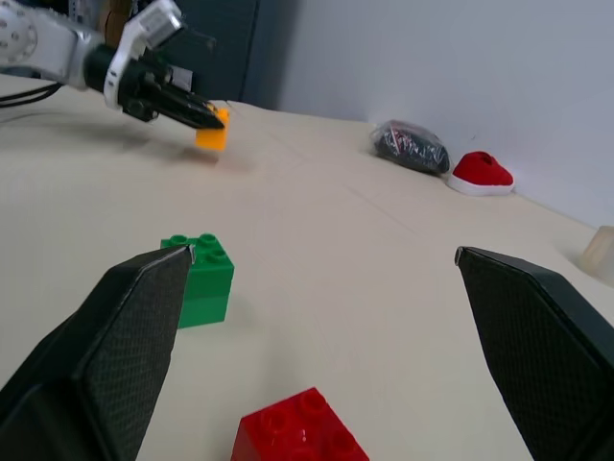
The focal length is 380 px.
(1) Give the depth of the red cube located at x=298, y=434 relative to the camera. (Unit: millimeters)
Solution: 119 millimeters
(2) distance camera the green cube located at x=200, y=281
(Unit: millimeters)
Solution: 188 millimeters
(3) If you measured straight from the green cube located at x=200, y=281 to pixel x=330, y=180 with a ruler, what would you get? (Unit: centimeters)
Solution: 32.4 centimeters
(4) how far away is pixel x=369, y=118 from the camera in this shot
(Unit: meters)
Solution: 0.975 meters
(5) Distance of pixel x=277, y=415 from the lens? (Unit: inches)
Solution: 4.9 inches
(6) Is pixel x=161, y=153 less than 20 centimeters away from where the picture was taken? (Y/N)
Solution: N
